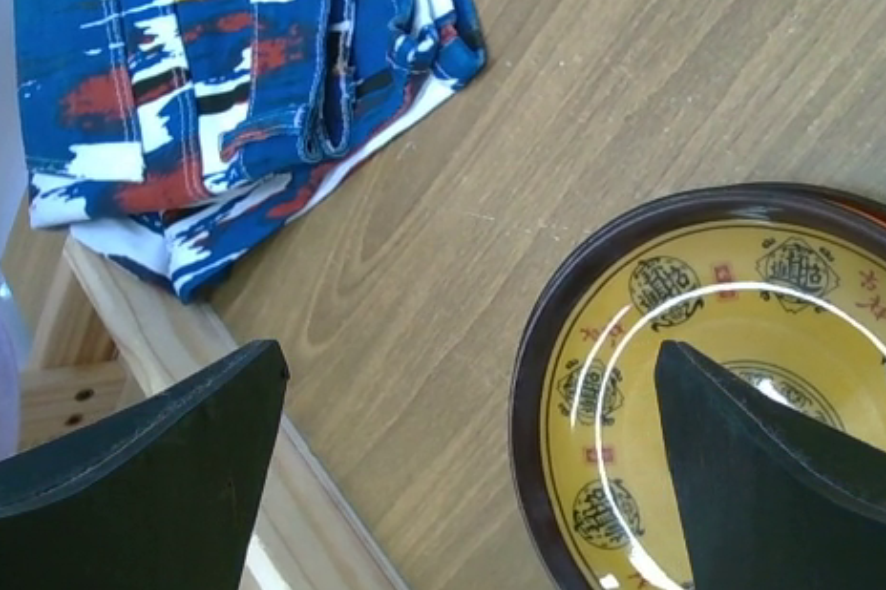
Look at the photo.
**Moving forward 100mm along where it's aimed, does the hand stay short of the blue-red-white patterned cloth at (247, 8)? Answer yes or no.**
yes

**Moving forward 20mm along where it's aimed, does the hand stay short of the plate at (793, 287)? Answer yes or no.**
yes

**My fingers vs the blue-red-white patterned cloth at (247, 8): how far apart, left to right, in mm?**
Probably 108mm to the left.

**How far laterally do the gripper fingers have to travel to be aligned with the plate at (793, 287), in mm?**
89mm to the right, more or less.

